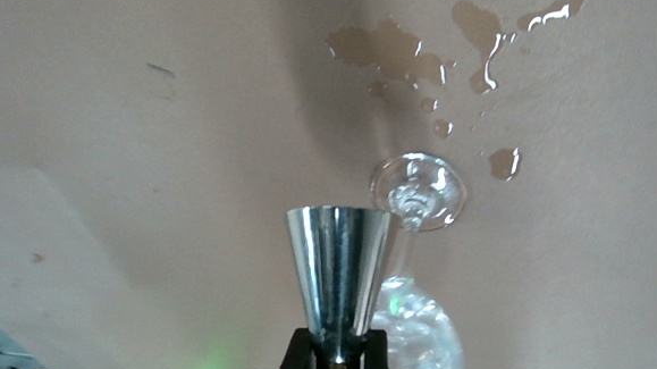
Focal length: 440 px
1. The spill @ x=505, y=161 stays put; if you carried the small silver cone-shaped metal cup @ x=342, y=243 there, would you move it right or left across the image? Format: JSON
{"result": "right"}
2. Does the width of the spill fall short of 3 centimetres? Format: JSON
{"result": true}
3. Camera-relative depth: does the spill move closer or farther to get to the small silver cone-shaped metal cup? Format: JSON
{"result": "closer"}
4. To place the spill at the small silver cone-shaped metal cup, would a person move it down or up in the picture? Format: JSON
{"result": "down"}
